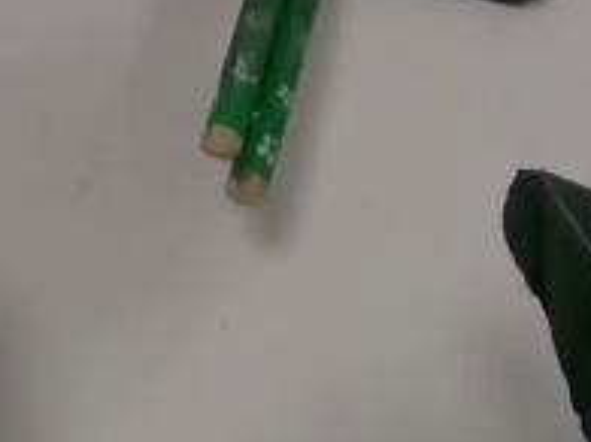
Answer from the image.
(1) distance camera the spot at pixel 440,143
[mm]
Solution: 238 millimeters
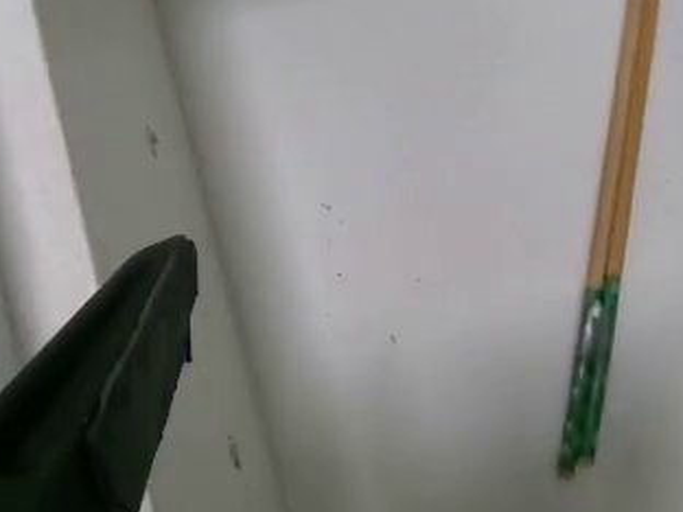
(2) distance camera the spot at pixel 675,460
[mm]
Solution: 249 millimeters
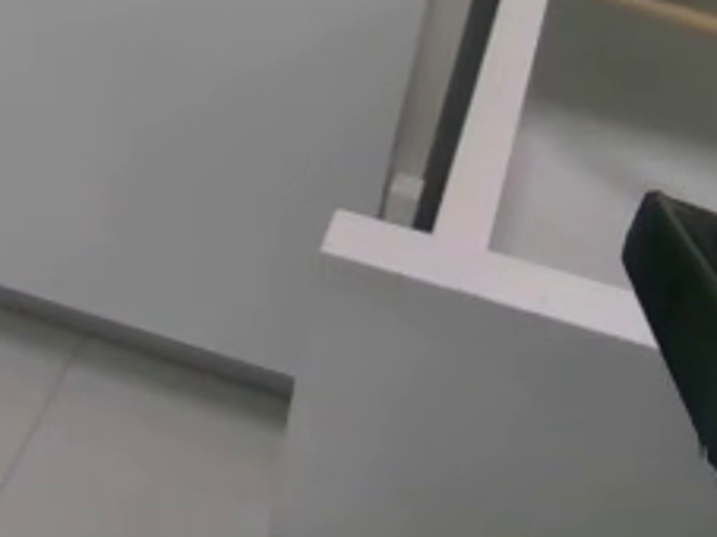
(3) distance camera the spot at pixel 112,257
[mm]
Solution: 703 millimeters
